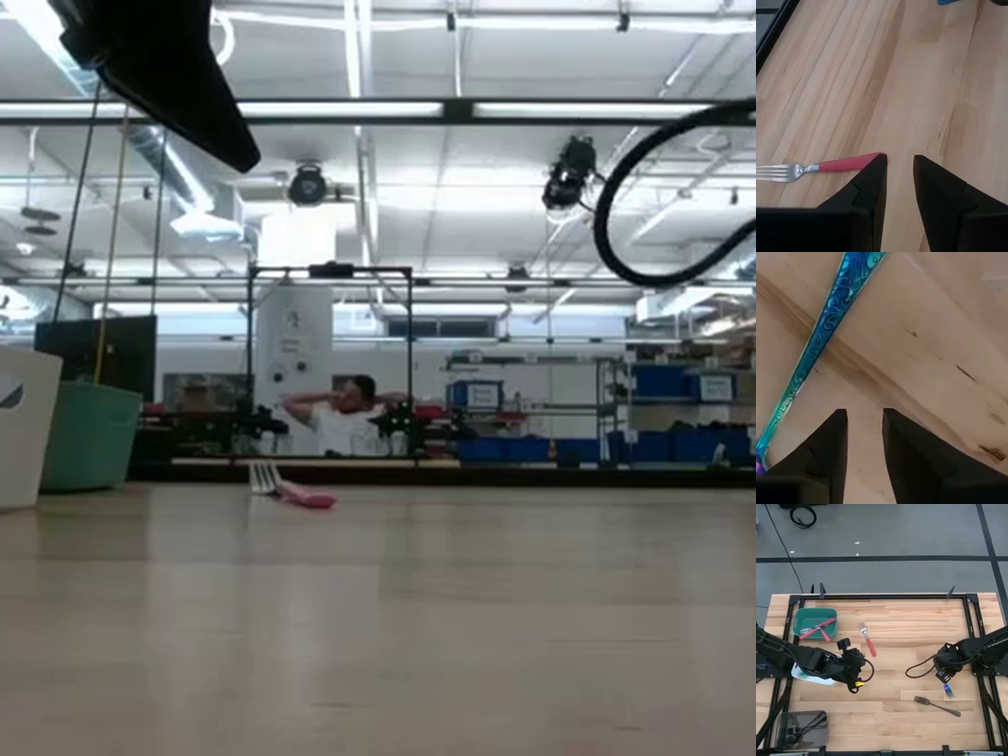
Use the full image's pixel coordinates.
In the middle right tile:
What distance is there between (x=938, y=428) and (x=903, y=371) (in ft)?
0.11

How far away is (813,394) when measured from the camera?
0.408 feet

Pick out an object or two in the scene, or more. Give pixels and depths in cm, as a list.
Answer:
- blue-handled utensil (825,323): 11.2 cm

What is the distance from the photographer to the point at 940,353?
0.403 ft

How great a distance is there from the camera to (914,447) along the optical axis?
2.94 inches

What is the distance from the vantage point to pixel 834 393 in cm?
12.5

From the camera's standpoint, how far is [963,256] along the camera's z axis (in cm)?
10.9

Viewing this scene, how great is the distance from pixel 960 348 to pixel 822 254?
68mm

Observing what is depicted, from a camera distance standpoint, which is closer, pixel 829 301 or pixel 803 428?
pixel 829 301

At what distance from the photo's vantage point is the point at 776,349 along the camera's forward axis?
0.12 m

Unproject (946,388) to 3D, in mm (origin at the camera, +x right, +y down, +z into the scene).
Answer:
(28, 5, 129)

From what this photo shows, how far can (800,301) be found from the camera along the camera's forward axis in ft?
0.36

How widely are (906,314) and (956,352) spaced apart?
2.7 cm

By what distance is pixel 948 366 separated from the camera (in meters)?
0.12

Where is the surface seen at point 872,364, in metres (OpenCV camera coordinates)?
(-0.004, -0.006, 0.122)

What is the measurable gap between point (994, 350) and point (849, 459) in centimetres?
8.4

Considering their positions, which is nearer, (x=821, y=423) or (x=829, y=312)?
(x=829, y=312)

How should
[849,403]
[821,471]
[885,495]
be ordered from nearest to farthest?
[821,471], [849,403], [885,495]
